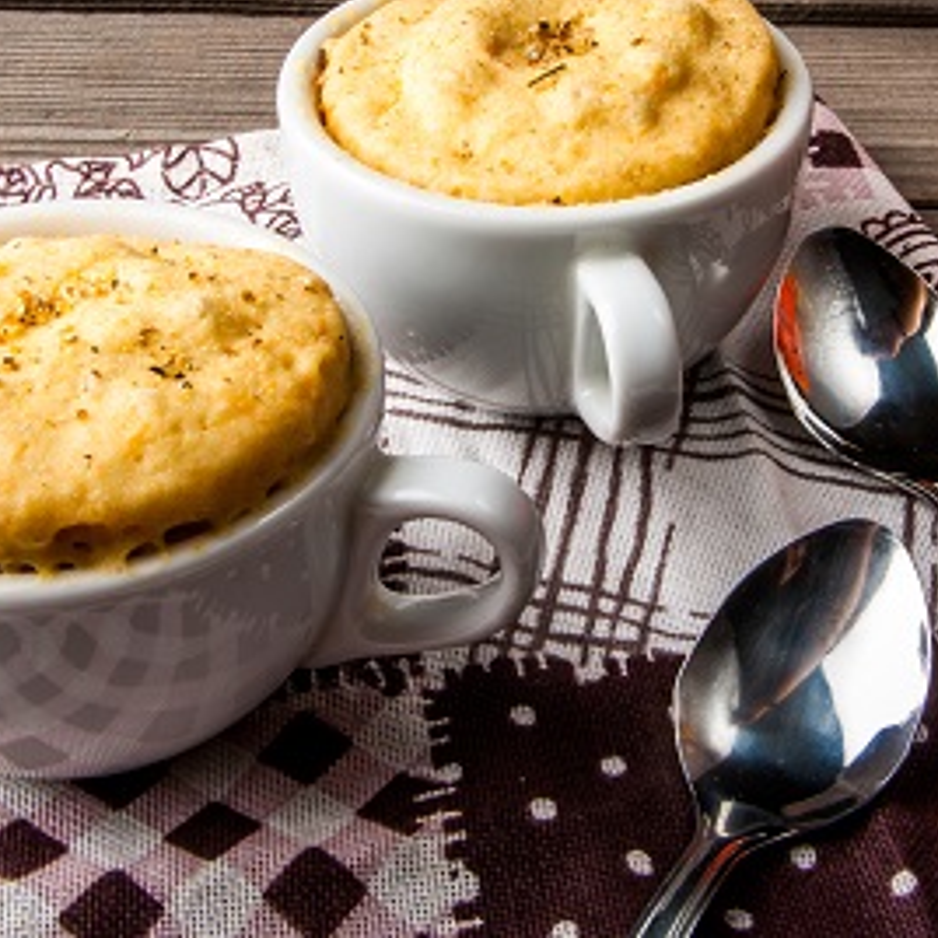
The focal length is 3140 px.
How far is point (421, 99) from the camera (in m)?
0.532
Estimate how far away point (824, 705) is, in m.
0.482
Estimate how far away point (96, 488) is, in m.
0.440
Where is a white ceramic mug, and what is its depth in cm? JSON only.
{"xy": [145, 610], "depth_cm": 44.4}
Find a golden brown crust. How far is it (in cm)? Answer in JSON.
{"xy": [57, 400], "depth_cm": 45.3}
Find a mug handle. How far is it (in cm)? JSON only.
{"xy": [442, 610], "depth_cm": 48.8}
